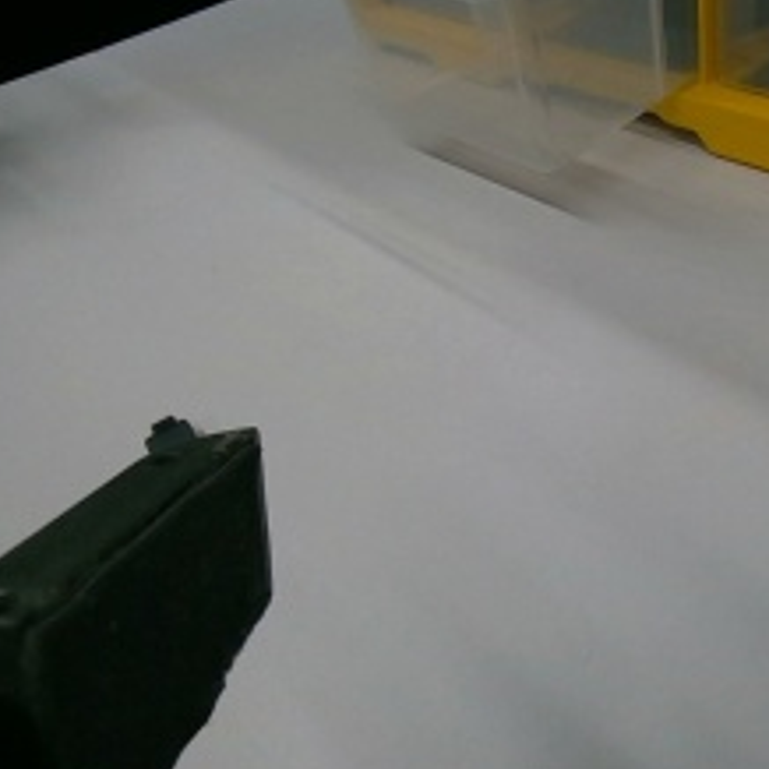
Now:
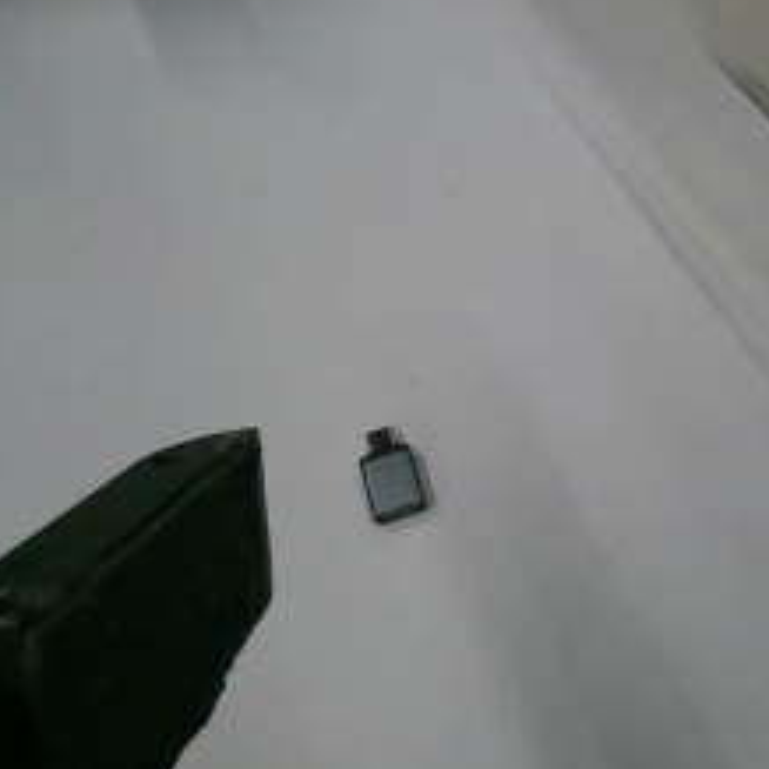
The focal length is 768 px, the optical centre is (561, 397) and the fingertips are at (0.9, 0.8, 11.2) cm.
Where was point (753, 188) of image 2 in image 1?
[448, 206]
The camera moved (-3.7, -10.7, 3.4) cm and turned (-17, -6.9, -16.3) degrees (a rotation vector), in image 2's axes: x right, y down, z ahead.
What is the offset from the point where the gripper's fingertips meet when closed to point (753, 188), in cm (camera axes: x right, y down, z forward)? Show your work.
Same point in image 1: (448, 206)
Lens distortion: small
With the camera's turn undone = (448, 206) rotated by (17, 6.9, 16.3) degrees = (632, -73)
Shift in y = -73 - 188 = -261 px
Pixels from centre = -73 - 397 = -470 px
Depth = (focal length * move down - pixels from centre * move ahead) / shift = (768 * (-10.7) - (-470) * 3.4) / (-261) = (-8217.6 - (-1598)) / (-261) = -6619.6 / (-261) = 25.4 cm
Right of the camera = (x - centre x) * depth / focal length = (753 - 561) * 25.4 / 768 = 6.3 cm
Down from the camera = (y - centre y) * depth / focal length = (188 - 397) * 25.4 / 768 = -6.9 cm
Offset = (right, down, depth) - fingertips = (6.3, -6.9, 25.4) - (0.9, 0.8, 11.2) = (5.4, -7.7, 14.2) cm
Between the fingers? no
